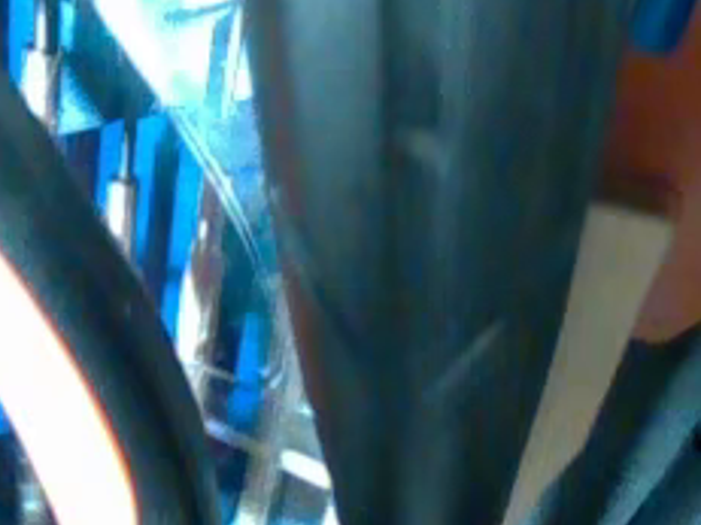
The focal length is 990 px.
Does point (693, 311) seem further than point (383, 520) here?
Yes

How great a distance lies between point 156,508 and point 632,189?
5.3 centimetres

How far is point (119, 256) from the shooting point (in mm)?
79

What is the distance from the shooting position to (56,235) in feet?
0.25

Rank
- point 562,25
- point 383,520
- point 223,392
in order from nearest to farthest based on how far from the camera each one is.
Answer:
point 562,25, point 383,520, point 223,392

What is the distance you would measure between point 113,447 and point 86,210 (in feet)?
0.06

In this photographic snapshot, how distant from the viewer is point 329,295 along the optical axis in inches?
2.43

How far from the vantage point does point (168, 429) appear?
3.18 inches

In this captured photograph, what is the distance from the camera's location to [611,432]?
4.92 inches

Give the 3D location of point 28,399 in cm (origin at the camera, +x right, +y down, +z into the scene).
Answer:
(-2.5, 1.1, 7.8)

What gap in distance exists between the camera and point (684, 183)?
9.7cm

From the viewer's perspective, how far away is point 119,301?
78 millimetres

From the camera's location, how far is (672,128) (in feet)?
0.31

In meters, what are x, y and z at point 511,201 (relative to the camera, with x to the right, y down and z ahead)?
(0.009, -0.003, 0.056)

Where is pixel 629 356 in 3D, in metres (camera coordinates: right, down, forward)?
(0.034, 0.012, 0.119)

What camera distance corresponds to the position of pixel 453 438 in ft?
0.22

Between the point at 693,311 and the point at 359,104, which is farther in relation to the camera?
the point at 693,311

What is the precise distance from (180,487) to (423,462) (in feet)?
0.08

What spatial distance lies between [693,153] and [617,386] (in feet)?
0.12

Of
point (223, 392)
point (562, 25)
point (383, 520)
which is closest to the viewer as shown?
point (562, 25)

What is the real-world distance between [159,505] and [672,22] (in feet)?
0.20

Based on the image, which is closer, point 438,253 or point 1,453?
point 438,253
